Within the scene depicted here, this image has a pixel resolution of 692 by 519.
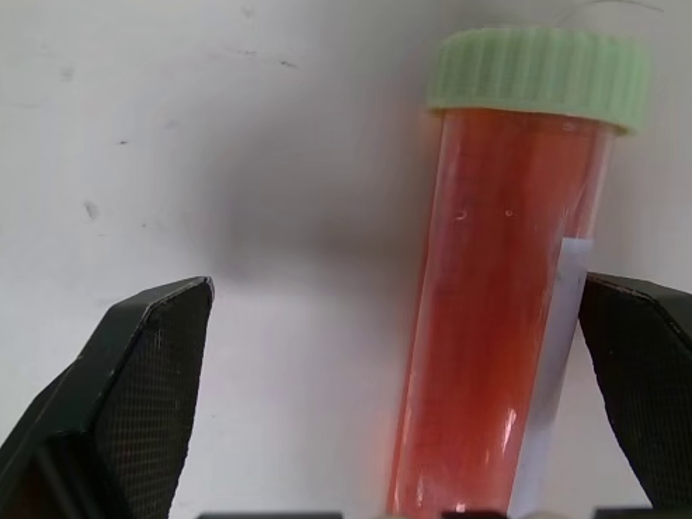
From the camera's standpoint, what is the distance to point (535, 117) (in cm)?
8.7

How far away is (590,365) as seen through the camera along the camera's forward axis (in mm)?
113

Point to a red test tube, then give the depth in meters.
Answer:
(483, 302), 0.089 meters

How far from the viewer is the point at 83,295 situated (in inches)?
4.85

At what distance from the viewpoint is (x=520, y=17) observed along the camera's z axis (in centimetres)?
10.3

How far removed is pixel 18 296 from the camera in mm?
125

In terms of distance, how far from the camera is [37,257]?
0.123 m

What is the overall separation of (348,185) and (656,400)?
6.6 cm

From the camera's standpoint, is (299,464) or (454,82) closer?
(454,82)

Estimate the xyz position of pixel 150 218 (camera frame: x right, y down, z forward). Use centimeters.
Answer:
(-4.2, -0.9, 11.8)

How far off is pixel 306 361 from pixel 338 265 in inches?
0.89

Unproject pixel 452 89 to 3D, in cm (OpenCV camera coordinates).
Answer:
(1.7, -2.8, 9.0)

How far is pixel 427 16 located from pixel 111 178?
73mm

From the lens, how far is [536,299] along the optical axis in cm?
8.7

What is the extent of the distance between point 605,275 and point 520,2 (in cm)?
5.3

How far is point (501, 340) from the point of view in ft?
0.294

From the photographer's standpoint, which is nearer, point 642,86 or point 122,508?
point 122,508

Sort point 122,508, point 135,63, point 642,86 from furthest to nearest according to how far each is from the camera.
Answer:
point 135,63 → point 642,86 → point 122,508
